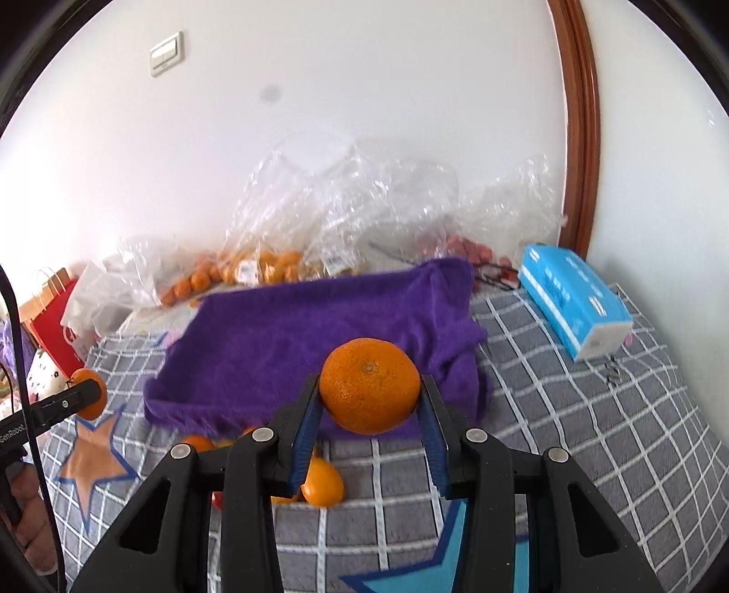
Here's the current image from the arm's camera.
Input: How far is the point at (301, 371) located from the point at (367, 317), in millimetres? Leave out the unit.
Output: 108
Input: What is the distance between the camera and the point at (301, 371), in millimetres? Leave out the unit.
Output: 289
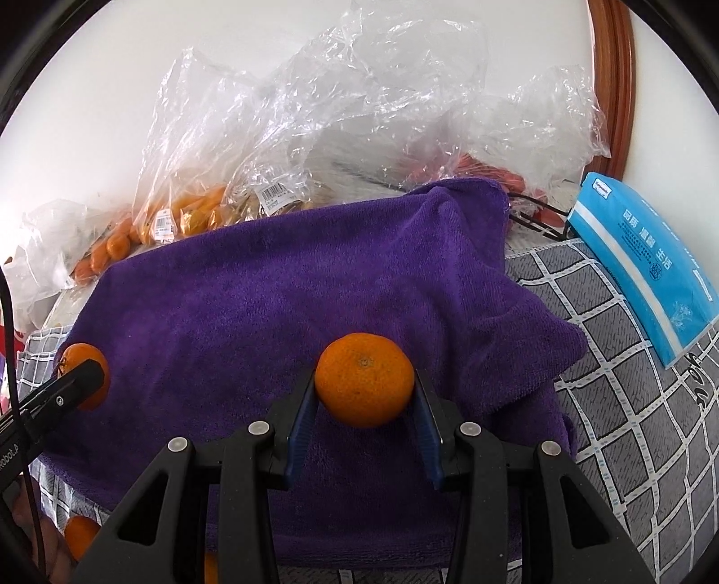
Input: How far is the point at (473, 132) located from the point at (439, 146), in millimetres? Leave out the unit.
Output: 99
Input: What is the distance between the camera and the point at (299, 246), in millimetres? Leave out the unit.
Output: 204
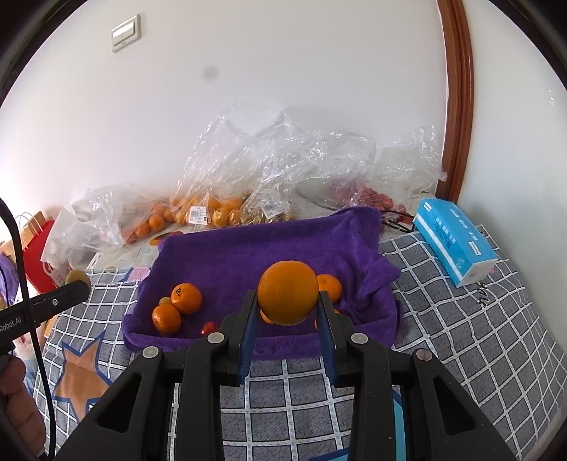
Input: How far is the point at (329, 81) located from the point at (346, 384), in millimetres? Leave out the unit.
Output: 500
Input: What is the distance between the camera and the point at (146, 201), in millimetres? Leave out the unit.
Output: 401
